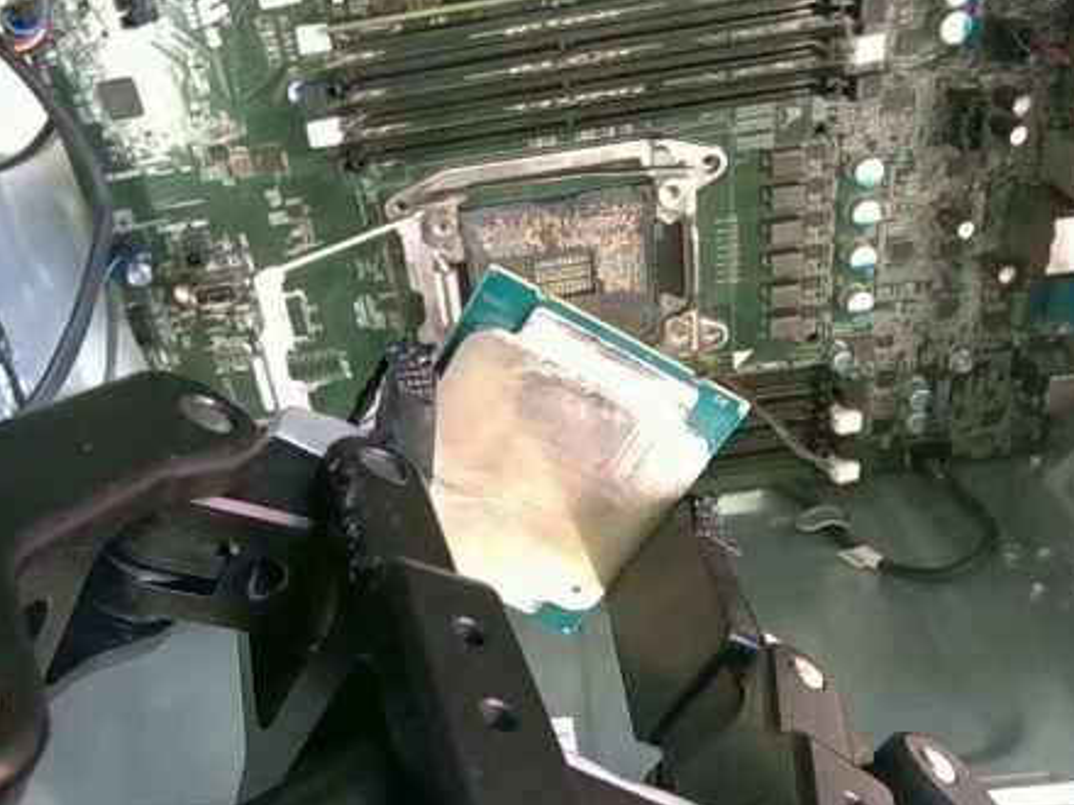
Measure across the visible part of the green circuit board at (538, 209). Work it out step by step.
Real span ≈ 27.7 cm
Endpoints: (120, 209), (1028, 209)
Span in pixels = 1028 - 120 = 908 px
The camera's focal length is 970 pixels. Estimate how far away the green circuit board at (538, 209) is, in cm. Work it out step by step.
Distance from the camera = focal length * real span / span in pixels = 970 * 27.7 / 908 = 29.6 cm
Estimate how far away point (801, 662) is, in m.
0.122
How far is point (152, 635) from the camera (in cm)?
9.9
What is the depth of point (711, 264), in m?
0.304
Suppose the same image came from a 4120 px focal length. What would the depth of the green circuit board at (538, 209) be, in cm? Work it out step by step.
Distance from the camera = focal length * real span / span in pixels = 4120 * 27.7 / 908 = 125.7 cm
